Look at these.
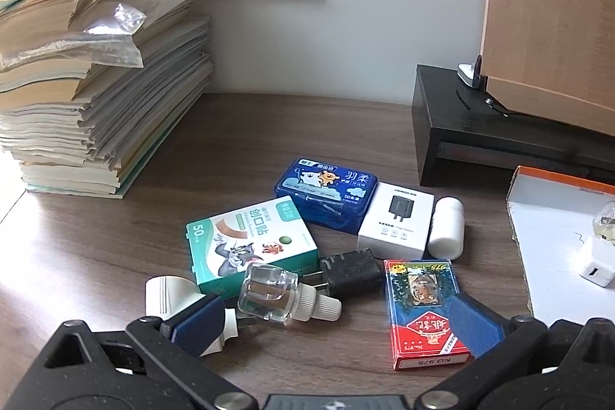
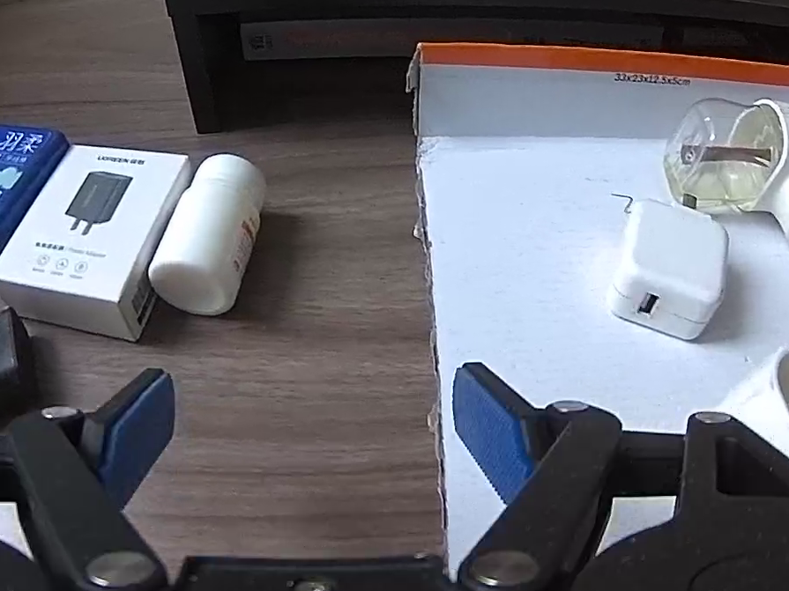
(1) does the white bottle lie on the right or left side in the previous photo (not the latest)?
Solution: Right
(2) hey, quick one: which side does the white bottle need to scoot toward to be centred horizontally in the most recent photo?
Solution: Right
